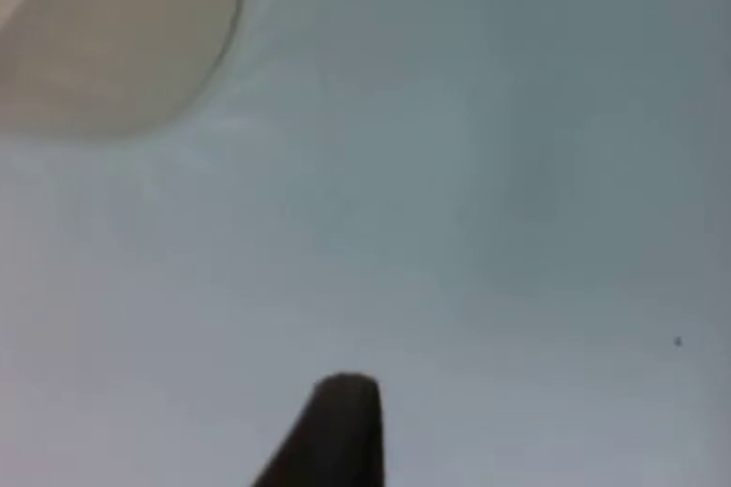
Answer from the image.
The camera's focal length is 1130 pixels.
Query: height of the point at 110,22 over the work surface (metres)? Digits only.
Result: 0.089
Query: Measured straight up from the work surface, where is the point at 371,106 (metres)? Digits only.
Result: 0.000
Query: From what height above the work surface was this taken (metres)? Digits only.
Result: 0.365
